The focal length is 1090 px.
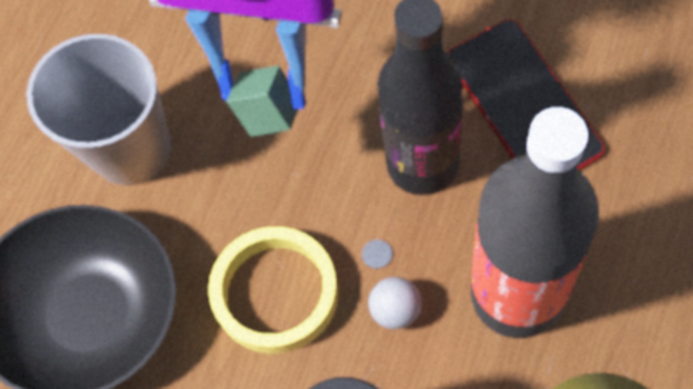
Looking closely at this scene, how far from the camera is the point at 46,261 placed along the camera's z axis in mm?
878

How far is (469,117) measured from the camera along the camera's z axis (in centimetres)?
90.8

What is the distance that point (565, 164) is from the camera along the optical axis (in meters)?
0.572

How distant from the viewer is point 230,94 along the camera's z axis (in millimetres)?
794

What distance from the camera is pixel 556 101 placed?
0.899 meters

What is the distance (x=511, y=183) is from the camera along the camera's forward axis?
642 mm

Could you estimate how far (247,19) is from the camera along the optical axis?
956 millimetres

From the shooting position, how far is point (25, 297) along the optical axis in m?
0.871
